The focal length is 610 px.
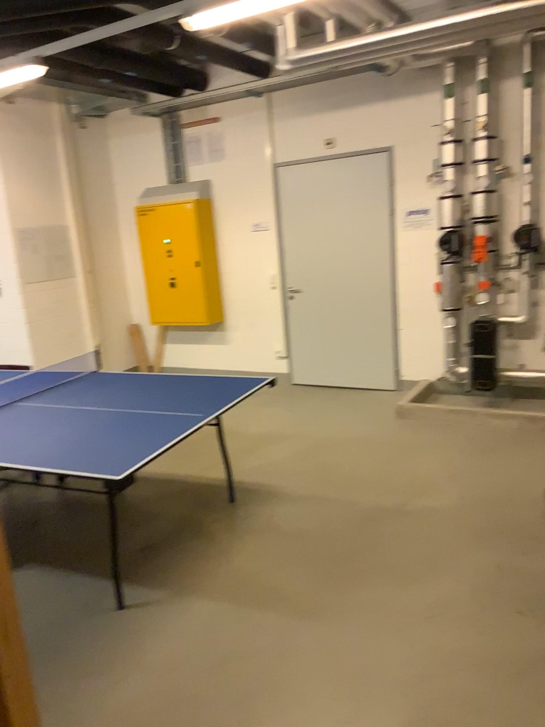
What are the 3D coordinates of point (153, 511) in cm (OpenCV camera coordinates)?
(-71, 94, 366)

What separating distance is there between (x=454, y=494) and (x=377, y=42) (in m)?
2.85

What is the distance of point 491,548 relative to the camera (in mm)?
2971

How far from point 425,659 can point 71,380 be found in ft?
8.79

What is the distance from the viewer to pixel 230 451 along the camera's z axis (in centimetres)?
461

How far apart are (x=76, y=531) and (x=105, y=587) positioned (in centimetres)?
72

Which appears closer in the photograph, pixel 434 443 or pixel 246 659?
pixel 246 659

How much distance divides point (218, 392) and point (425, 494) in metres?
1.38

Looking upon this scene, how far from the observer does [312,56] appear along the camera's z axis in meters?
4.11

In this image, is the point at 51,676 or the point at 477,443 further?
the point at 477,443

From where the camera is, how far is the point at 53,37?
3.85 meters

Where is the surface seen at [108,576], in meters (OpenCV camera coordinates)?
(-0.80, 1.08, 2.96)

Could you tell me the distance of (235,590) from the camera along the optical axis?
2.80 m

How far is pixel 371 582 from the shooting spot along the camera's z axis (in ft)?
9.12

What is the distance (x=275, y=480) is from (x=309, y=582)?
1.20 m

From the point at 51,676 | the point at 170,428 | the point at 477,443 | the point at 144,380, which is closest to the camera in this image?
the point at 51,676

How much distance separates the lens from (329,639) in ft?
7.96

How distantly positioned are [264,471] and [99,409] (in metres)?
1.34

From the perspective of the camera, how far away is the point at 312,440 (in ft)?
15.3

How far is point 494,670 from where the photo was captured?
2197mm

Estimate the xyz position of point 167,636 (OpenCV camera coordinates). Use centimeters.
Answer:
(-43, 117, 252)

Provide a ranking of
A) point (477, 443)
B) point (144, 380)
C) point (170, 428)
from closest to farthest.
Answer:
point (170, 428) → point (144, 380) → point (477, 443)

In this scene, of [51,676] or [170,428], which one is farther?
[170,428]
